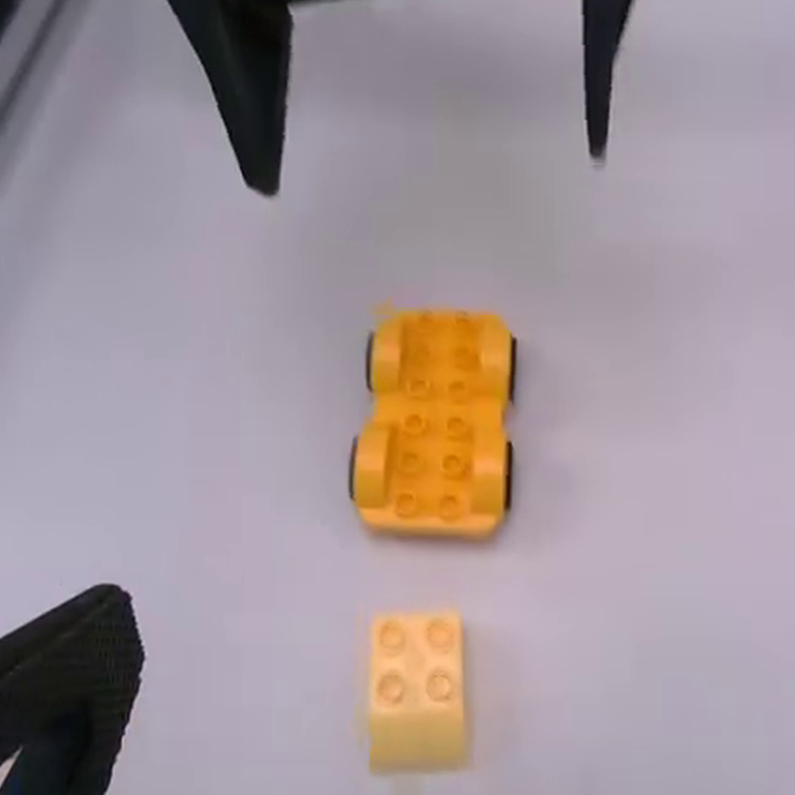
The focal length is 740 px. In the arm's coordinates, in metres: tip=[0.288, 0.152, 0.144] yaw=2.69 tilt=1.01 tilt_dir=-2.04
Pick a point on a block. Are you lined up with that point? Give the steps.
Block: pixel (417, 649)
Where the gripper would land if lowered vertically: (478, 740)
Offset right in the picture: about -0.021 m
Offset up in the picture: about 0.027 m
Picture right, in the arm's axes = (cos(yaw), sin(yaw)) = (cos(2.69), sin(2.69)) = (-0.900, 0.436)
Picture up, in the arm's axes = (-sin(yaw), cos(yaw)) = (-0.436, -0.900)
Move = offset right * picture right + offset up * picture up = -0.021 * (-0.900, 0.436) + 0.027 * (-0.436, -0.900) = (0.007, -0.033) m
Goal = tip + move = (0.288, 0.152) + (0.007, -0.033) = (0.295, 0.119) m
Length of the move = sqrt(0.007^2 + (-0.033)^2) = 0.034 m
Lined up (within 0.02 m)? 0.034 >= 0.02, so no
